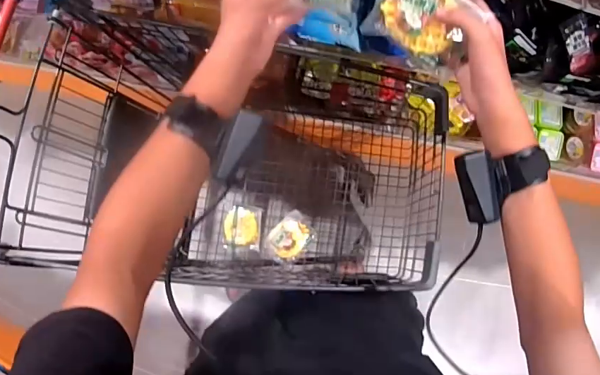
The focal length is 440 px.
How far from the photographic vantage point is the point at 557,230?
353mm

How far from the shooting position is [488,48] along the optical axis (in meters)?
0.355

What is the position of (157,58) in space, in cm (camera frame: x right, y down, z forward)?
(-31.4, -28.1, 89.1)

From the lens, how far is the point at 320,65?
0.912 m

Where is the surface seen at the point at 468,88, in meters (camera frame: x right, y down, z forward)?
(0.174, -0.095, 0.412)

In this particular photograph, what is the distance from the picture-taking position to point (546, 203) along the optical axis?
359mm

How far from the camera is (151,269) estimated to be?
36.2cm

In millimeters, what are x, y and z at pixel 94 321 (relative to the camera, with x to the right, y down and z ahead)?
(-138, 97, 266)

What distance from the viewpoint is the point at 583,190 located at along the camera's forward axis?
4.063ft

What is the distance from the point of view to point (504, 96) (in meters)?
0.364

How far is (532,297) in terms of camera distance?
0.360m

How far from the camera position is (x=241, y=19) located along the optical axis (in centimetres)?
40.6
